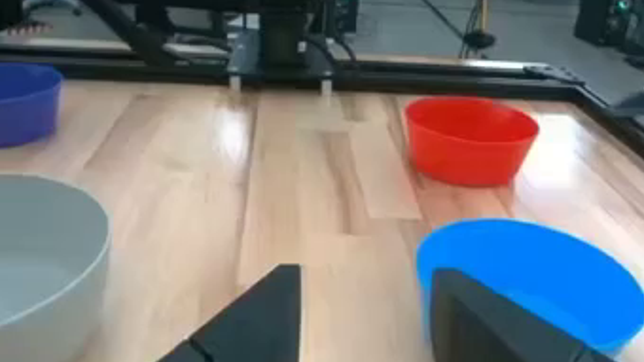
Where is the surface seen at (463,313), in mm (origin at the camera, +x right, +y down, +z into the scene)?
(20, 19, 88)

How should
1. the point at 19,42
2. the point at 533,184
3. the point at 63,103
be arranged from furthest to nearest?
the point at 19,42 → the point at 63,103 → the point at 533,184

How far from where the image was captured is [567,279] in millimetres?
366

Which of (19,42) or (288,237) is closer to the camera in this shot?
(288,237)

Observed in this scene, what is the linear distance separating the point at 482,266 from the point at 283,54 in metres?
0.423

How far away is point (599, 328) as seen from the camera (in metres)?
0.336

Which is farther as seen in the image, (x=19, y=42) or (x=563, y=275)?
(x=19, y=42)

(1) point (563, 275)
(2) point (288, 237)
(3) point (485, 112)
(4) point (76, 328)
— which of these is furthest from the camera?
(3) point (485, 112)

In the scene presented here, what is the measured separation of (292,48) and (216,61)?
102mm

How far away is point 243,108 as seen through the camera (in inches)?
26.11

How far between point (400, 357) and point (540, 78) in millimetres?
575

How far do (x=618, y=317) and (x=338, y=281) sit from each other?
16.2 cm

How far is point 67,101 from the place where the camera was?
2.150 feet

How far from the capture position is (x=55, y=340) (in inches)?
11.07

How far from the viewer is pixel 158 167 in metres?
0.521

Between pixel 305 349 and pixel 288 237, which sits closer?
pixel 305 349

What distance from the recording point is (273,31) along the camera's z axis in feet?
2.333

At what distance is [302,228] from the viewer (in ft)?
1.472

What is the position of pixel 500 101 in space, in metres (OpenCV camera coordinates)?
(0.219, -0.097, 0.753)

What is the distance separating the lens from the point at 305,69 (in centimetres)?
72.9

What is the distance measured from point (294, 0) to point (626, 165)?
38.9cm

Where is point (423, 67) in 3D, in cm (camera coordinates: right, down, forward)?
(13.2, -14.8, 80.6)

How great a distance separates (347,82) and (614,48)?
4.400 metres
